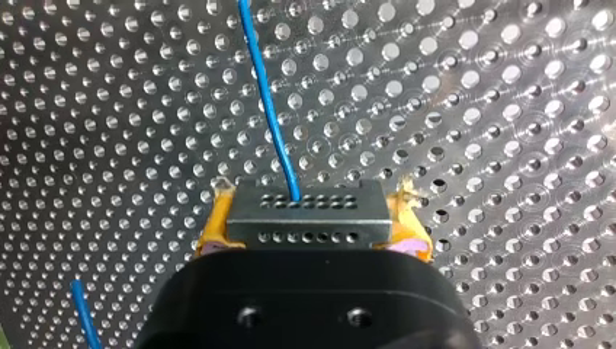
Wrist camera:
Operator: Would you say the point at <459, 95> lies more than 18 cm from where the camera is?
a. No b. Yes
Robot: b. Yes
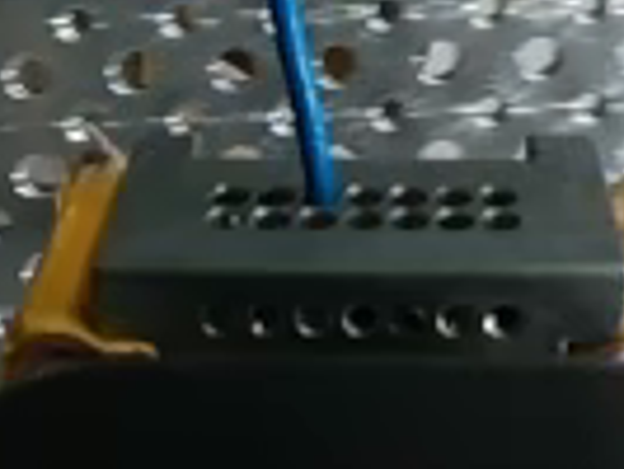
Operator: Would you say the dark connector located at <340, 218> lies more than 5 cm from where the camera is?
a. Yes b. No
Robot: a. Yes
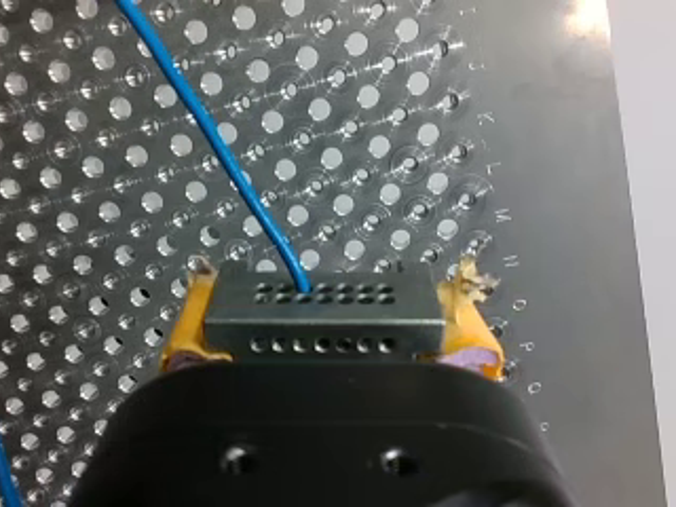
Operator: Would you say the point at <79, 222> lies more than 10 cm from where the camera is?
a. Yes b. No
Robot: a. Yes
